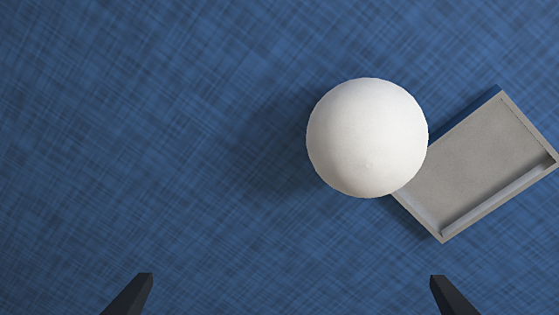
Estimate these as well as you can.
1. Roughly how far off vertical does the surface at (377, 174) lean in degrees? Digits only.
78
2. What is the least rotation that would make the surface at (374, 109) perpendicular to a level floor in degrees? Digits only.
40
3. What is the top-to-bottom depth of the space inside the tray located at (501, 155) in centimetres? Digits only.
0.8
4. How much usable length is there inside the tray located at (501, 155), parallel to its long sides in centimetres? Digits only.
8.2
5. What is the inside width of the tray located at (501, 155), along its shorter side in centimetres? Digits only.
5.5
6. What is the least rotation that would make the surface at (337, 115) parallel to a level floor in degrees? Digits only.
52
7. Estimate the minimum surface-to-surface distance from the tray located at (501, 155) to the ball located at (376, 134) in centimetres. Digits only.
1.0
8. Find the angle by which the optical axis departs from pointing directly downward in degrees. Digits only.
27
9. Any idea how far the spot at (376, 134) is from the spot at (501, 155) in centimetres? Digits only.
10.9
